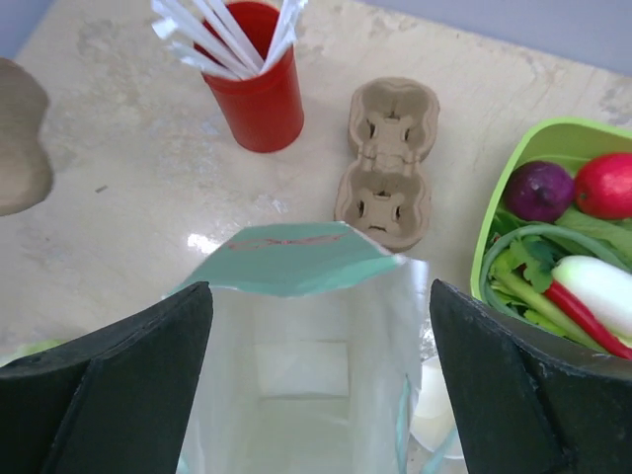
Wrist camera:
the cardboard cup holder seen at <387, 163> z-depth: 44.9 cm
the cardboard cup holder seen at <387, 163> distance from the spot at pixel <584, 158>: 25.3 cm
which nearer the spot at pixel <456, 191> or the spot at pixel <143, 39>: The spot at pixel <456, 191>
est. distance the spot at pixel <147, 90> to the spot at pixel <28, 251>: 28.1 cm
